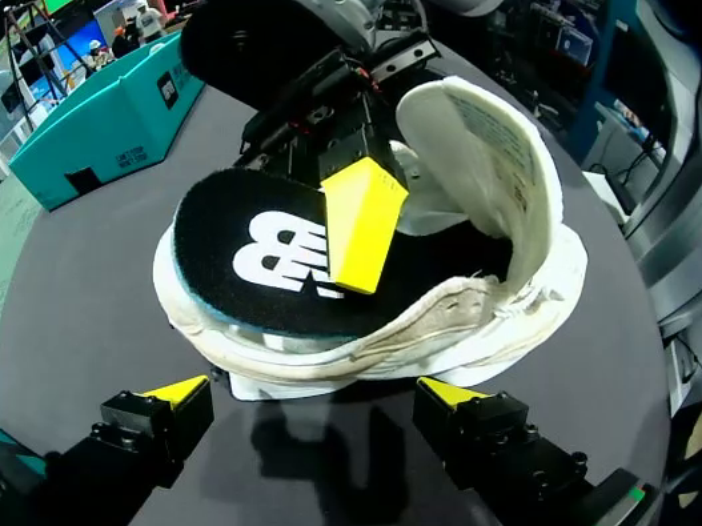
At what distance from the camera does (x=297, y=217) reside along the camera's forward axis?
0.09 metres

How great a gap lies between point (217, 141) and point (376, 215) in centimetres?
32.8

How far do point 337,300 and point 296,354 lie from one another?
0.111 feet

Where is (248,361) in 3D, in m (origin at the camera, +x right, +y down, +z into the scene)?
(-0.042, 0.040, 0.105)

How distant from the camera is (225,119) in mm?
352

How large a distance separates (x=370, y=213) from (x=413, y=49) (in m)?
0.08

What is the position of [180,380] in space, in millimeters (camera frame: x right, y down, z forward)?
(-126, 87, 169)

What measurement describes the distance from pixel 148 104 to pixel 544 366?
1.693 ft

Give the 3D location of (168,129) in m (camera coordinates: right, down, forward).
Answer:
(-0.261, -0.203, 0.317)

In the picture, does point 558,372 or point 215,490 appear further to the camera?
point 558,372

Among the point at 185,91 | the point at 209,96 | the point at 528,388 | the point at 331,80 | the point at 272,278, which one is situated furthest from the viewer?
the point at 209,96

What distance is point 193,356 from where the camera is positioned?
0.18m

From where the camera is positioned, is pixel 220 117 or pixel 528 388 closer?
pixel 528 388

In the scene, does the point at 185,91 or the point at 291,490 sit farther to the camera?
the point at 185,91

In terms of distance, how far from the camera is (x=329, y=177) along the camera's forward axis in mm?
94

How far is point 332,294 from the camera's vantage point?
9.0 cm

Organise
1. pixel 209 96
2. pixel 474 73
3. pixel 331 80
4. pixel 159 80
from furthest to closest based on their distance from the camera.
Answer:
pixel 474 73
pixel 209 96
pixel 159 80
pixel 331 80

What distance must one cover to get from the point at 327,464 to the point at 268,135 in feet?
0.65

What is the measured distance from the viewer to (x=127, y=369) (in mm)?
169

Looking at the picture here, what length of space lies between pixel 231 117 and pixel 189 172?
0.411 feet

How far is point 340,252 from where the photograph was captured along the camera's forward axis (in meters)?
0.09

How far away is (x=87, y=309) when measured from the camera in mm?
194

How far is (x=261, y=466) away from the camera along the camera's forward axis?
0.14 meters
